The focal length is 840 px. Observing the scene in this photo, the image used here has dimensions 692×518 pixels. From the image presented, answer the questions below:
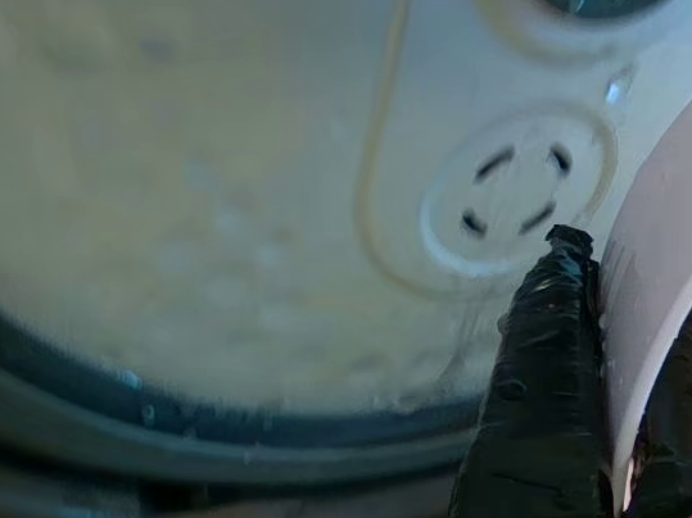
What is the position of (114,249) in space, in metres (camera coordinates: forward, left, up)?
(0.141, 0.035, 0.001)

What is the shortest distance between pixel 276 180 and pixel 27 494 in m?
0.074

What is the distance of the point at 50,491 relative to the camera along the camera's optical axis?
16.4cm

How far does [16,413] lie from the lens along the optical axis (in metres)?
0.151

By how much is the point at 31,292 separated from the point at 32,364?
15 mm

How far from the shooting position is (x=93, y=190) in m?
0.133

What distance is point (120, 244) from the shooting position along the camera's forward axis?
0.141 m

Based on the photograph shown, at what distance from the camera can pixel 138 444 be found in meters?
0.170

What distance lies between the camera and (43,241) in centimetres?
13.6

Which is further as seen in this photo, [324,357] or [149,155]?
[324,357]

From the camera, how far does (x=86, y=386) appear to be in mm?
157

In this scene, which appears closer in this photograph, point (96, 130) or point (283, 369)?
point (96, 130)

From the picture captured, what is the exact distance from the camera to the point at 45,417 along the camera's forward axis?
0.155 m

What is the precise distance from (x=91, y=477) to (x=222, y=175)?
6.8 cm

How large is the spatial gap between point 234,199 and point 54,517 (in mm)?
73

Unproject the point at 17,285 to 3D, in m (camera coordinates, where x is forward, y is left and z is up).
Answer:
(0.140, 0.049, -0.005)

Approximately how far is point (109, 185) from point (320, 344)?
56 mm

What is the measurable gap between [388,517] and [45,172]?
117 mm

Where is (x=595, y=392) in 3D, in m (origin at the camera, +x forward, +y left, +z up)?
(0.099, -0.031, -0.017)

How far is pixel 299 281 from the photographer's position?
0.159 m

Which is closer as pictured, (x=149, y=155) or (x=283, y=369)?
(x=149, y=155)
